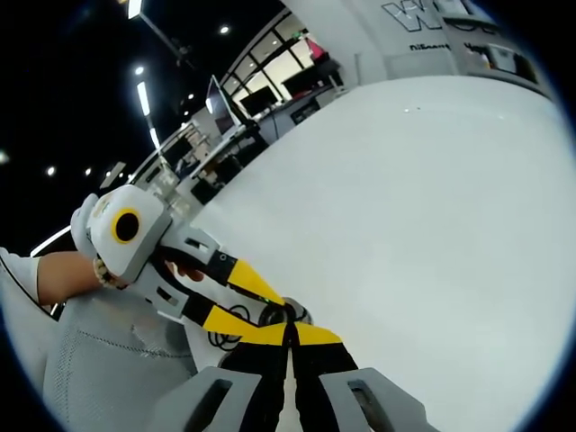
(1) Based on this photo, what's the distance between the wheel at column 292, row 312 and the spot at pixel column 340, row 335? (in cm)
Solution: 3.9 cm
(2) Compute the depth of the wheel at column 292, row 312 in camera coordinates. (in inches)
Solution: 5.1 in
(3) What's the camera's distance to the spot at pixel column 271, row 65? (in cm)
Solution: 250.5 cm
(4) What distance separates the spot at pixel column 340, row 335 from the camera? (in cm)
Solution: 11.9 cm
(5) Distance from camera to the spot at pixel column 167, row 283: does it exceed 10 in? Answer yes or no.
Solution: No
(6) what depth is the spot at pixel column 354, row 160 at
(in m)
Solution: 0.273 m
